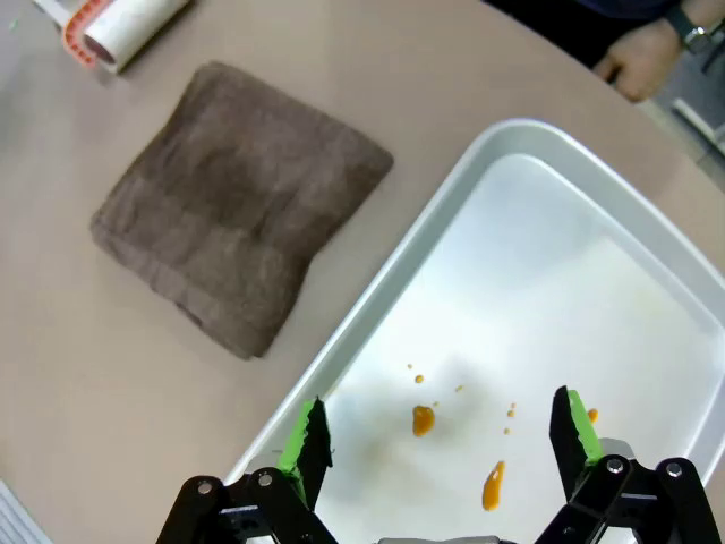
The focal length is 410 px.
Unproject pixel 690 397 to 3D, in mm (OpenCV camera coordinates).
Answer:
(252, 85, 232)

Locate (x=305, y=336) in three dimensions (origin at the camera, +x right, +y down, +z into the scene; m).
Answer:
(-0.031, 0.031, 0.246)

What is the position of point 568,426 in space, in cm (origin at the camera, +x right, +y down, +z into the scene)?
(6.4, 4.3, 10.9)

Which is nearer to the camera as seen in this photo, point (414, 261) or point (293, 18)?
point (414, 261)

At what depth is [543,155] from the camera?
0.837ft

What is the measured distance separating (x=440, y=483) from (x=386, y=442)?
0.043 meters

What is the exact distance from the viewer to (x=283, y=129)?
0.256m

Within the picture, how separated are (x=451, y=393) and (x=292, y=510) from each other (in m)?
0.177

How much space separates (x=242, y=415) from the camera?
0.240m

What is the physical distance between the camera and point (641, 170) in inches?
10.23

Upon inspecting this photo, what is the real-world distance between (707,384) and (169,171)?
430 millimetres

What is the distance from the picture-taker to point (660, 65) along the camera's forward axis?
295mm

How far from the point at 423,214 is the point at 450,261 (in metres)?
0.038

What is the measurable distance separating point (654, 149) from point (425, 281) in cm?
22.9

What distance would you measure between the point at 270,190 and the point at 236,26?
16.7 cm

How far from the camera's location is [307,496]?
9.7 centimetres

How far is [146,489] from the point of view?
23.3 centimetres

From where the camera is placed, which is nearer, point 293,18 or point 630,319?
point 630,319

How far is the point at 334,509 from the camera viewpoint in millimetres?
230

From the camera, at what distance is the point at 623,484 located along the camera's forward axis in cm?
7.5
